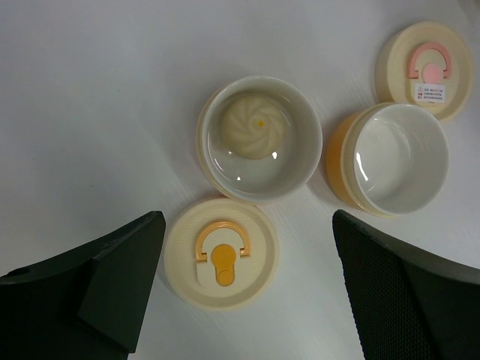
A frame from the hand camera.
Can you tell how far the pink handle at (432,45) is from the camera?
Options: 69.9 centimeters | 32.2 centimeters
32.2 centimeters
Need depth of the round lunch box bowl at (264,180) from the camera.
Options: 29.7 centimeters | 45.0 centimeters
29.7 centimeters
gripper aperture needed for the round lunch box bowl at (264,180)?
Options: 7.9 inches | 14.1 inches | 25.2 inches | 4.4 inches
4.4 inches
